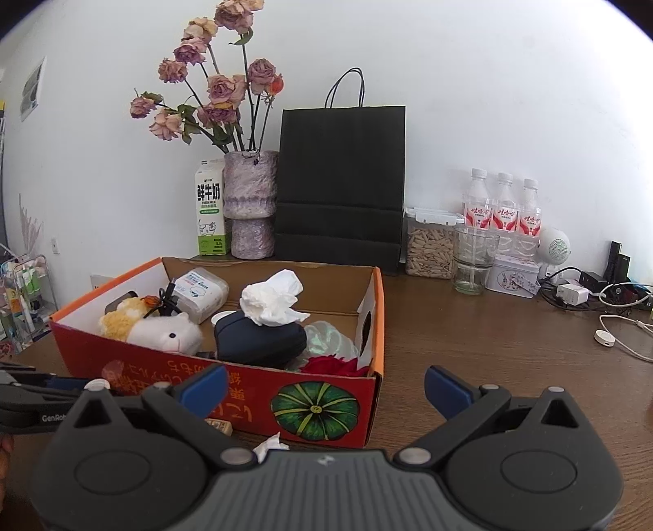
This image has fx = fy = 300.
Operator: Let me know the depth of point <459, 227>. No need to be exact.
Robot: 0.52m
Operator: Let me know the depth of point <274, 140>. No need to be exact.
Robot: 0.66m
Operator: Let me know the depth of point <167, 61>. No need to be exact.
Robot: 0.44m
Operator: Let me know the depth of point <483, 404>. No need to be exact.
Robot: 0.07m
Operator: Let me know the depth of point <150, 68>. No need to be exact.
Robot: 0.65m
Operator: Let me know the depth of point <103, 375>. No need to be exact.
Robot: 0.22m
